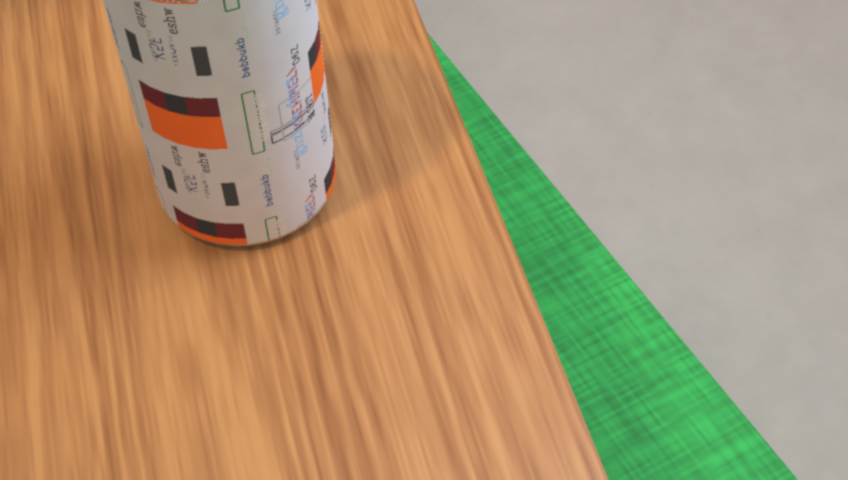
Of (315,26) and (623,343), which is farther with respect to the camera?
(623,343)

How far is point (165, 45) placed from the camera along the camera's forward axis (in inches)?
15.11

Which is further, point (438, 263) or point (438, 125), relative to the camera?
point (438, 125)

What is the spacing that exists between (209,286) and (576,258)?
286 millimetres

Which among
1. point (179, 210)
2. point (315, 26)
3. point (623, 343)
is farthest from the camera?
point (623, 343)

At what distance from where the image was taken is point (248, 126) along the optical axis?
1.351ft

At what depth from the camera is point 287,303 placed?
0.446 m

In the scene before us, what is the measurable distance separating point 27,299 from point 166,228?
2.15 inches

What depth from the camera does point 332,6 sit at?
0.542 meters

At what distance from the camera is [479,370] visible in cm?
42.7

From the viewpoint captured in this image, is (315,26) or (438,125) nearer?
(315,26)

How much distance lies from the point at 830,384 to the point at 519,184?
2.983 feet

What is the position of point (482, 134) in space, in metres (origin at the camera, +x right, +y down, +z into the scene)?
(0.034, -0.062, 0.749)

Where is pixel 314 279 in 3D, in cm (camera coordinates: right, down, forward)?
(-3.9, 1.4, 45.2)

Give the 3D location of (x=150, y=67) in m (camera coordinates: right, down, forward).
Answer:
(-0.084, -0.053, 0.395)

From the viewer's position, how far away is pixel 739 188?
169.5 centimetres

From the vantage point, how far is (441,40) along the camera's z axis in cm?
188.6

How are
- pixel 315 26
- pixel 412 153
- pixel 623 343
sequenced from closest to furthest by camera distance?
pixel 315 26, pixel 412 153, pixel 623 343

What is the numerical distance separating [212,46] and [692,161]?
1410 mm

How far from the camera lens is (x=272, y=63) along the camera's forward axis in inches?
15.66

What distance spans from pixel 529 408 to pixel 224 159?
129 millimetres

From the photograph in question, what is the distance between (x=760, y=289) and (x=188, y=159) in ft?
4.171

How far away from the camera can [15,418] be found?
419 millimetres
